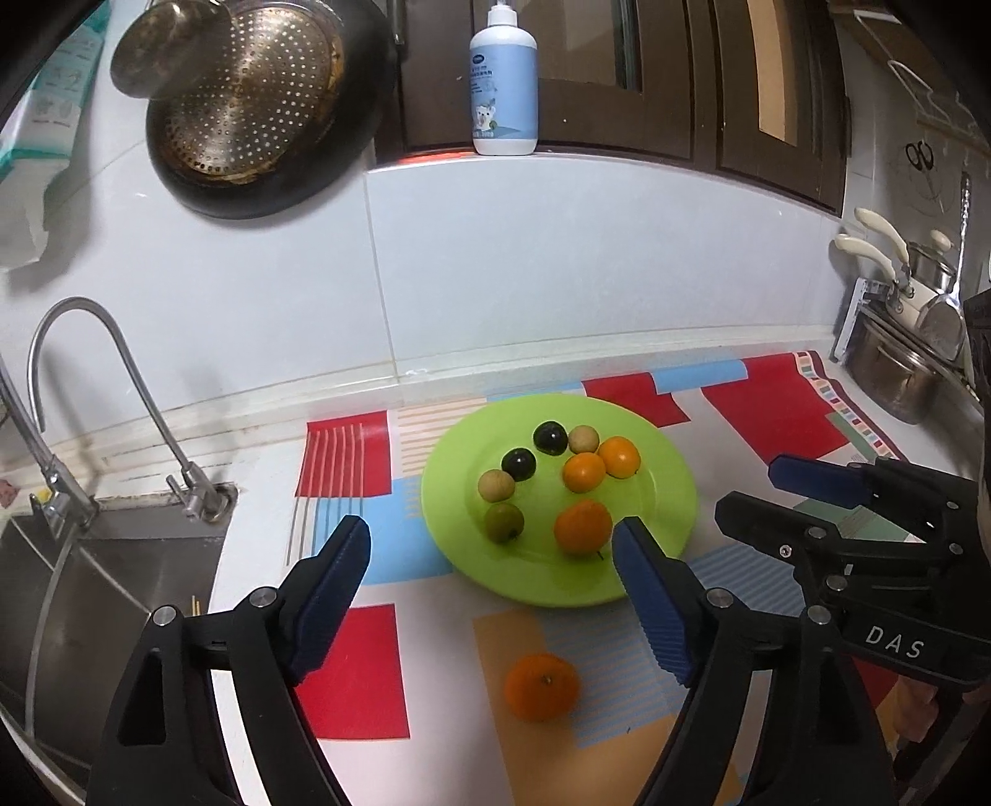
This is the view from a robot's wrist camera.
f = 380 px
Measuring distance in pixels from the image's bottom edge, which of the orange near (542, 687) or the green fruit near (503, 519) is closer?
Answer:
the orange
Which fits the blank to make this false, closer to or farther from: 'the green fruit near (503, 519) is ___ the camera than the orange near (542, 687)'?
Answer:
closer to
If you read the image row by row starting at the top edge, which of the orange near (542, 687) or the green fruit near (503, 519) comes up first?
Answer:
the green fruit
